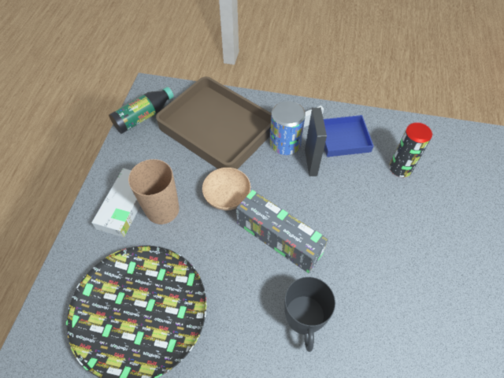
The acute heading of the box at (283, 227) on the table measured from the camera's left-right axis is 37°.
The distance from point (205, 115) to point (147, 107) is 13.9 cm.
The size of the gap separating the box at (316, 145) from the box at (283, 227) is 14.2 cm.
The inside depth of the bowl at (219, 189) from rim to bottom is 3.2 cm.
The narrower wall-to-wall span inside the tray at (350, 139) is 9.2 cm.
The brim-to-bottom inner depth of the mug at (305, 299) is 8.5 cm.
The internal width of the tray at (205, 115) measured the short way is 17.3 cm.
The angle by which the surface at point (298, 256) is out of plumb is 0°.
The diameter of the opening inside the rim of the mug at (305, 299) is 8.3 cm.
